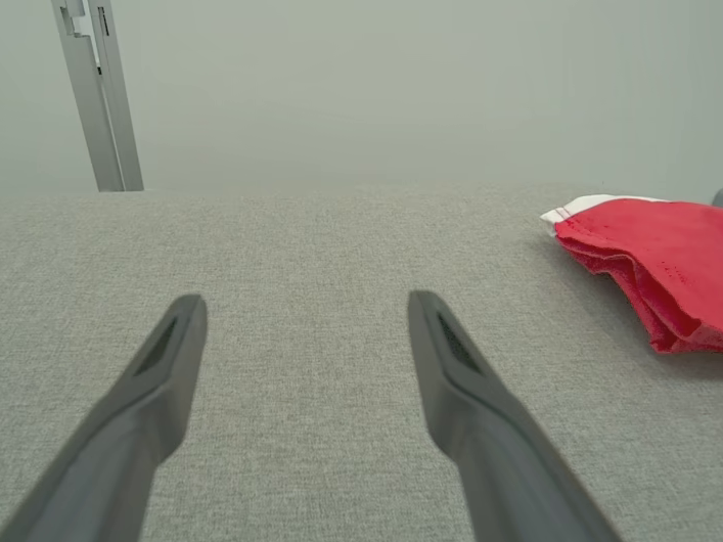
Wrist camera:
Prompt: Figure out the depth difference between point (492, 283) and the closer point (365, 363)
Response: Around 7.4 centimeters, I think.

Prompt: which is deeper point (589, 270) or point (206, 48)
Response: Point (206, 48).

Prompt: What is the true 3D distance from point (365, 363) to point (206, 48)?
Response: About 57.5 centimeters.

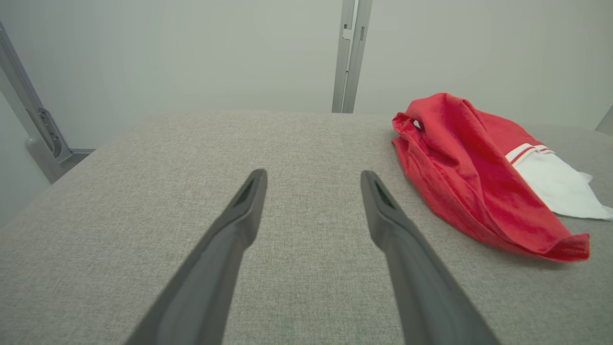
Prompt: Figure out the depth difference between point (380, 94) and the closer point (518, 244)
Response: Around 56.9 centimeters, I think.

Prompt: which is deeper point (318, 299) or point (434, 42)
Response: Point (434, 42).

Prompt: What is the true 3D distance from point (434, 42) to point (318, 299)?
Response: About 76.4 centimeters.

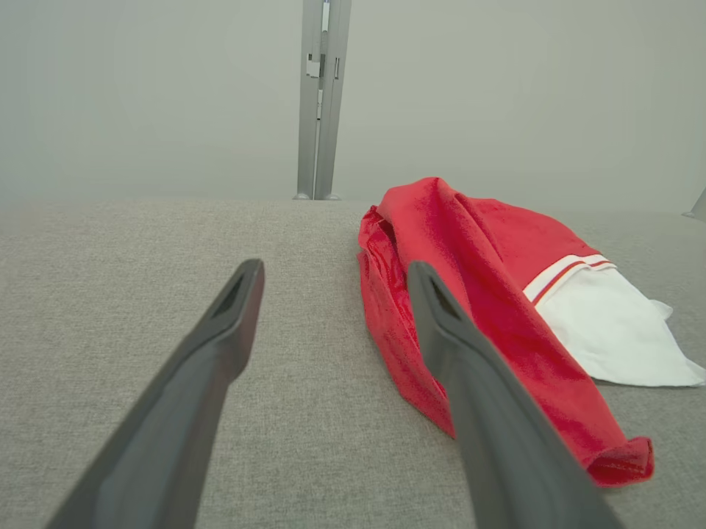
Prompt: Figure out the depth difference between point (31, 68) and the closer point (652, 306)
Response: Around 22.1 centimeters, I think.

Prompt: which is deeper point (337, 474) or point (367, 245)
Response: Point (367, 245).

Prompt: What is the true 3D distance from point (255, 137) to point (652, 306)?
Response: About 63.0 centimeters.

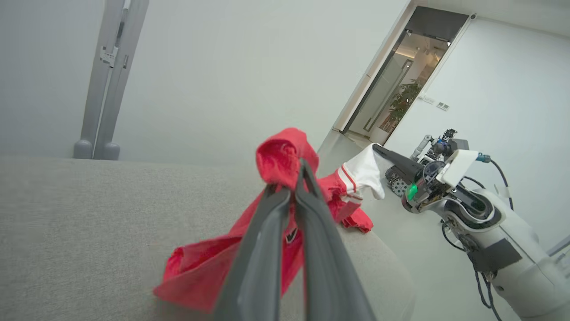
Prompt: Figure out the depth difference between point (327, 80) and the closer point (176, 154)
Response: Around 23.2 centimeters, I think.

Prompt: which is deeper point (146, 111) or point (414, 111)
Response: Point (414, 111).

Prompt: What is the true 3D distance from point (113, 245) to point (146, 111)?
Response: About 49.6 centimeters.

